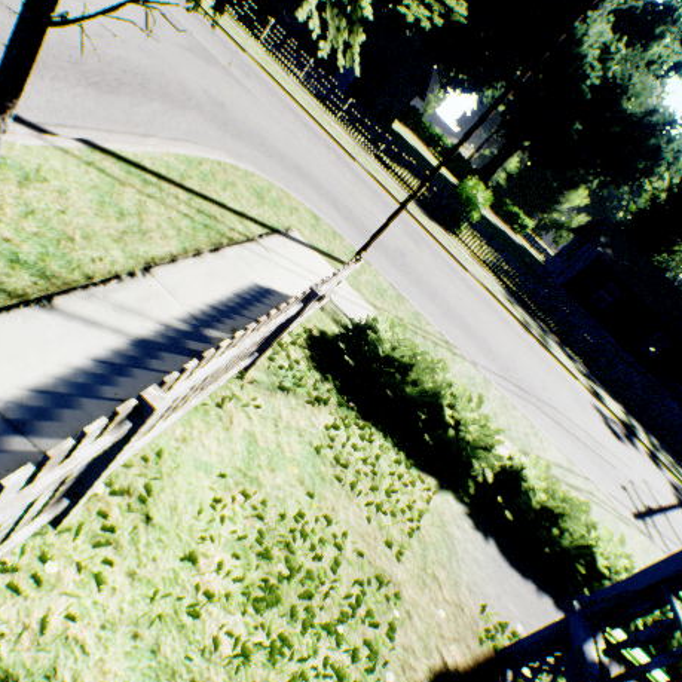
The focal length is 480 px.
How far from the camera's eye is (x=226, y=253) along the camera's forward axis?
6612mm

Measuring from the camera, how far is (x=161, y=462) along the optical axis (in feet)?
12.5

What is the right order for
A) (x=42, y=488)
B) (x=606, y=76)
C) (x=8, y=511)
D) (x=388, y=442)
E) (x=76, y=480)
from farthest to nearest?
(x=606, y=76)
(x=388, y=442)
(x=76, y=480)
(x=42, y=488)
(x=8, y=511)

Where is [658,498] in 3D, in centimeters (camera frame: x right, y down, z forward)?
(980, 483, 1460)

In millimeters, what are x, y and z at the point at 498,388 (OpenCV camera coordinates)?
(3600, 1066, 10808)

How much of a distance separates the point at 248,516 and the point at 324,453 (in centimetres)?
138

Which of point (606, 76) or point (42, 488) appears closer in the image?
point (42, 488)

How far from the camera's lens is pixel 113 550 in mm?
3202

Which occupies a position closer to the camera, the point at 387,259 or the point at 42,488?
the point at 42,488

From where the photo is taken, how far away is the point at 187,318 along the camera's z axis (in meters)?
5.11

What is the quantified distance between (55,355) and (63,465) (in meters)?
1.89

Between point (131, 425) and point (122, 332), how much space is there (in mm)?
2076

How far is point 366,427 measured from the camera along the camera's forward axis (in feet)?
20.1

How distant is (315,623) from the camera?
384cm

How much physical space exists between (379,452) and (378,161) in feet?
61.0

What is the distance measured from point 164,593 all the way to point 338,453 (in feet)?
8.28

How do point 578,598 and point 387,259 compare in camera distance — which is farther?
point 387,259

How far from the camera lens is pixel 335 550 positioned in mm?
4473

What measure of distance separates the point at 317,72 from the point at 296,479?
845 inches

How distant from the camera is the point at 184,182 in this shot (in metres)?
7.21

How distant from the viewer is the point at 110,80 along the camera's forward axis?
8130 millimetres

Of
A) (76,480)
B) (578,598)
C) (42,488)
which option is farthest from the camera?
(578,598)

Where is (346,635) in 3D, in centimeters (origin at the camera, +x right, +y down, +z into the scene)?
(5, 236, 392)
